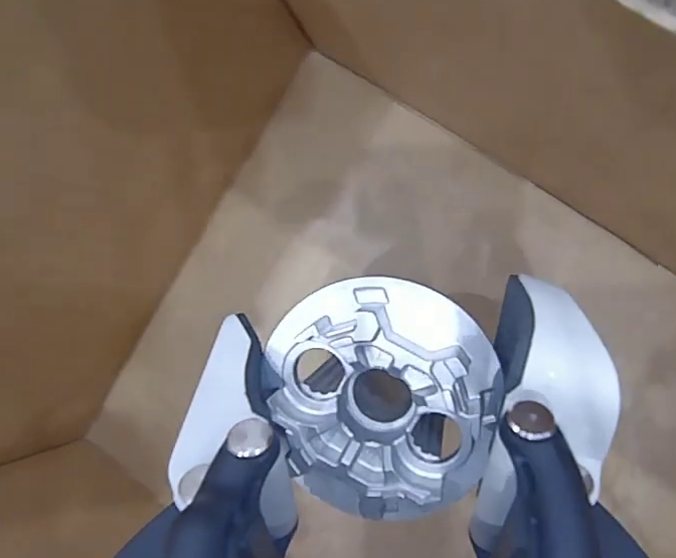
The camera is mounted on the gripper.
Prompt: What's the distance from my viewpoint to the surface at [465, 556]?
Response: 19.9cm

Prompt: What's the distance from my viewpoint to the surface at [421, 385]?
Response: 10.6cm

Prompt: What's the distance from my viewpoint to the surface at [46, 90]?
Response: 14.2cm

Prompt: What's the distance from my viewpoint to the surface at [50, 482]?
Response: 22.1cm

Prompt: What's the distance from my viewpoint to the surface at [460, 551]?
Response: 20.0cm

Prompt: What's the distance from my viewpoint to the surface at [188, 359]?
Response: 24.2cm

